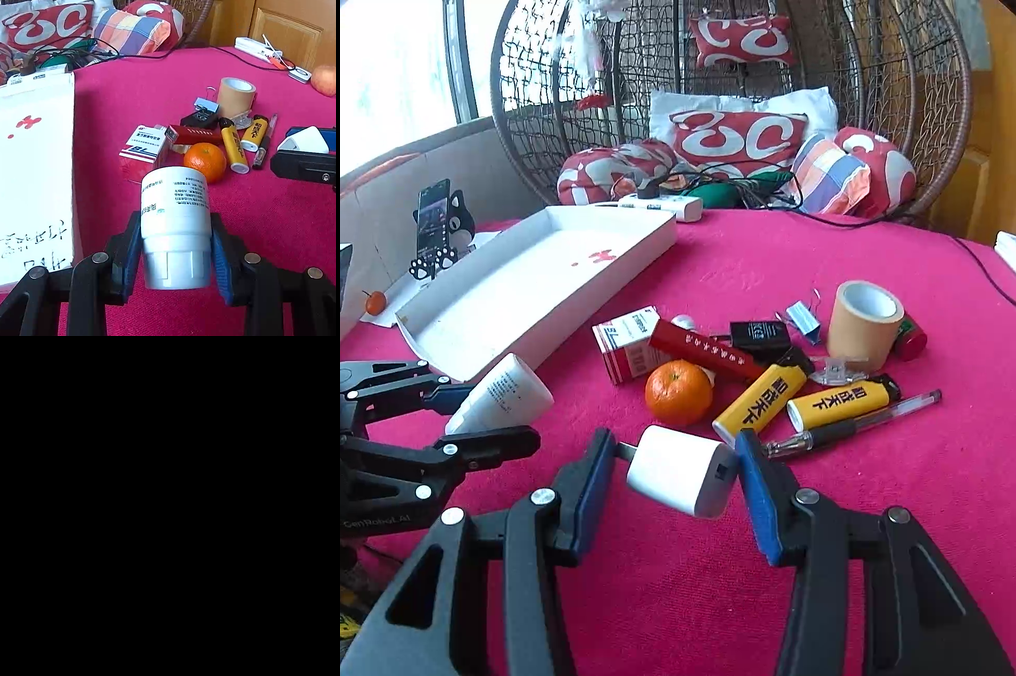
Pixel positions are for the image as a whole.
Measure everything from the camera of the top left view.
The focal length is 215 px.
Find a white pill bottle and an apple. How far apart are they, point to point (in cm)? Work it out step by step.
White pill bottle: pixel (174, 214), depth ≈ 9.4 cm
Apple: pixel (325, 78), depth ≈ 39.4 cm
Difference across the image ≈ 43.9 cm
Depth difference = 39.4 - 9.4 = 30.0 cm
Straight-line distance = √(difference across the image² + depth difference²) = √(43.9² + 30.0²) = 53.2 cm
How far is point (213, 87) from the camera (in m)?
0.362
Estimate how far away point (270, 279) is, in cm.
6.5
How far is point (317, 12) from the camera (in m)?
0.386
